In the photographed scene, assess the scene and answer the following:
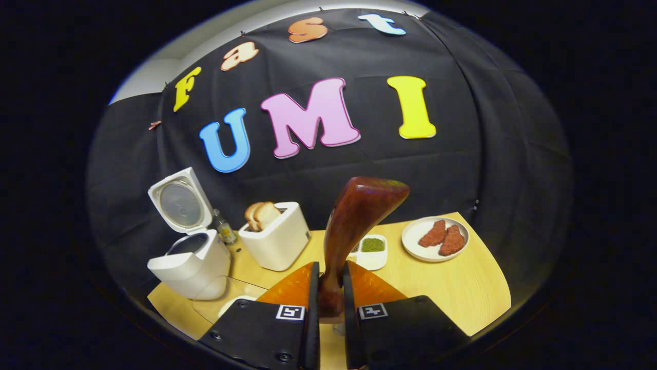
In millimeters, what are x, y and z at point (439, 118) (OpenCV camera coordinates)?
(422, -304, 473)

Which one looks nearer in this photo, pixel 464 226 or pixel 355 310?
pixel 355 310

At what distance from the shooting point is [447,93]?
16.64 inches

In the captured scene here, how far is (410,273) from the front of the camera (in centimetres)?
30.7

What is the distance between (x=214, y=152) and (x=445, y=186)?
110.9 cm

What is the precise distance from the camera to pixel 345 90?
19.85 inches

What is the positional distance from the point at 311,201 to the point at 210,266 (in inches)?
19.27

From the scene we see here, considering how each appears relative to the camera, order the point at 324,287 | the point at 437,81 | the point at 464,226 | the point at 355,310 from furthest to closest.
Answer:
the point at 437,81 → the point at 464,226 → the point at 324,287 → the point at 355,310

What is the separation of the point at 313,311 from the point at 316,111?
2.079 ft

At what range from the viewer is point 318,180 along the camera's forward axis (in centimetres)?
65.1

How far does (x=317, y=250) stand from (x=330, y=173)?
324 millimetres

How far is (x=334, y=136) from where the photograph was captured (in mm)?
576

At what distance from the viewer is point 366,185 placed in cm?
8.2

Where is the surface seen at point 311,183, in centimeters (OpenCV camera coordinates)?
(-7.4, -2.3, 66.3)

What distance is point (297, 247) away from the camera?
47.8 centimetres

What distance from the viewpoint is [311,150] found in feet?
2.01

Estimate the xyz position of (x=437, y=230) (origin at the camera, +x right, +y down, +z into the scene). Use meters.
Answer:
(0.311, 0.138, 0.387)

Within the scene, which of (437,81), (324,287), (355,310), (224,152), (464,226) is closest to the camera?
(355,310)

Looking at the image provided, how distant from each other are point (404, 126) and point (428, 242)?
44.6cm

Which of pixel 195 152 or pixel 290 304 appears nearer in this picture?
pixel 290 304

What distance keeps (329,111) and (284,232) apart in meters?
0.49

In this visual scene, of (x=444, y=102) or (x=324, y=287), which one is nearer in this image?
(x=324, y=287)

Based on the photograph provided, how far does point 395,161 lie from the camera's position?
22.26 inches
